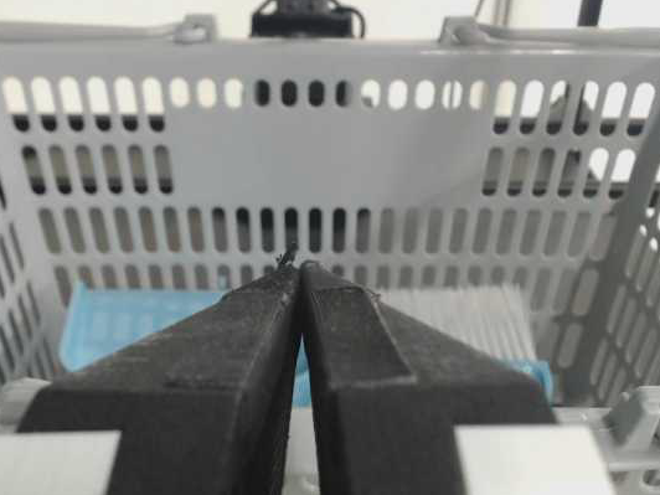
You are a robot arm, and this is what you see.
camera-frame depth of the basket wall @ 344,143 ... 20 inches.
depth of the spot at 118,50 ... 18 inches.
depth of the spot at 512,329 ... 19 inches.
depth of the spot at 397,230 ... 21 inches.
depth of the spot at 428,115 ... 19 inches.
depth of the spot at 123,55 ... 18 inches.
